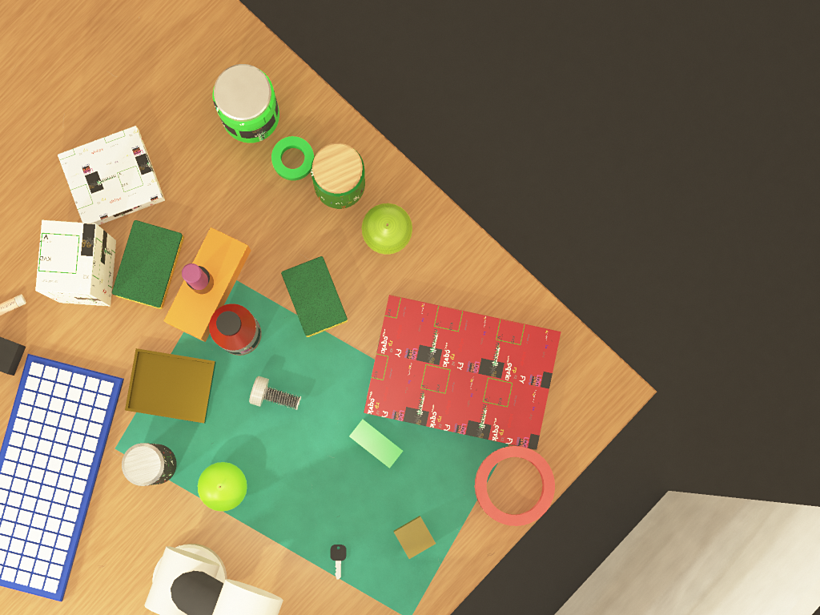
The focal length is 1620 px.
Compute the depth of the bottle seen at (235, 329) in camera coordinates.
6.6ft
What's the z-distance of the box seen at (111, 177) from the camera?
7.1ft
Distance of the spot at (133, 475) from the lens?
6.6ft
I'd like to know the distance between the box seen at (111, 177) and the spot at (8, 433).
1.2ft
Are the camera and the spot at (599, 116) separated by more than 16ft?
Nope
How far from the camera would you say the cylinder seen at (194, 276) is?
6.5ft
How much distance separates the camera from the bolt seen at (271, 395)?
7.0ft
